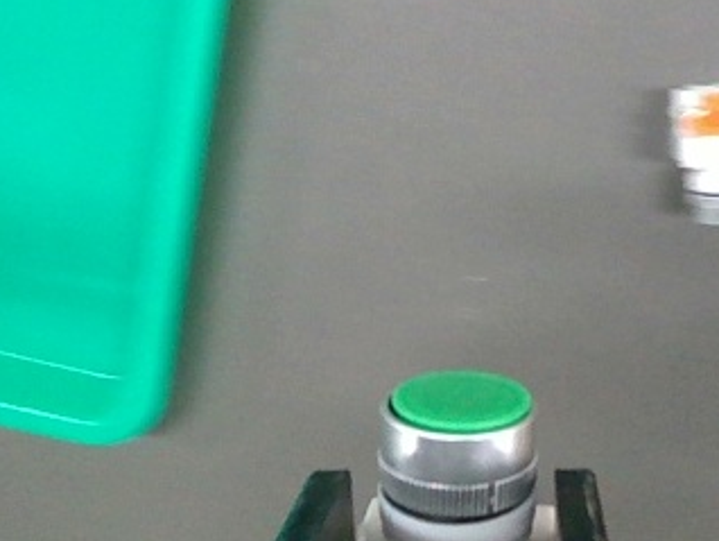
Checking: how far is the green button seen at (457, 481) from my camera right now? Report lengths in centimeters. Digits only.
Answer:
13.7
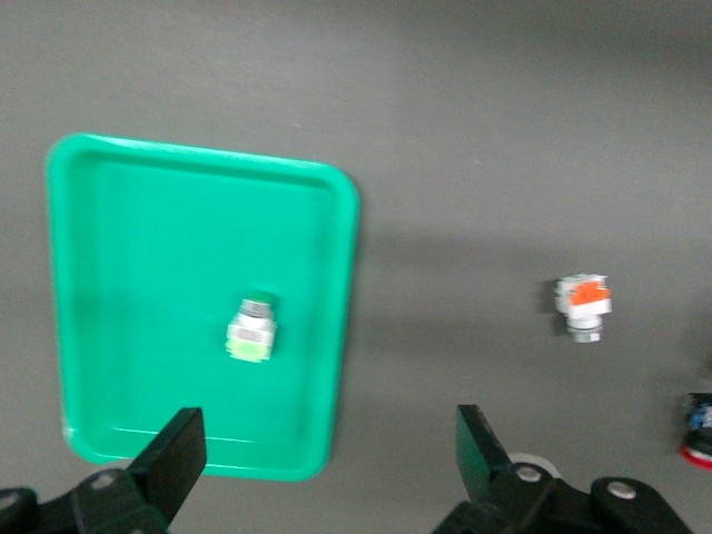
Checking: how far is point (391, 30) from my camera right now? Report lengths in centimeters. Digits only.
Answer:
36.6
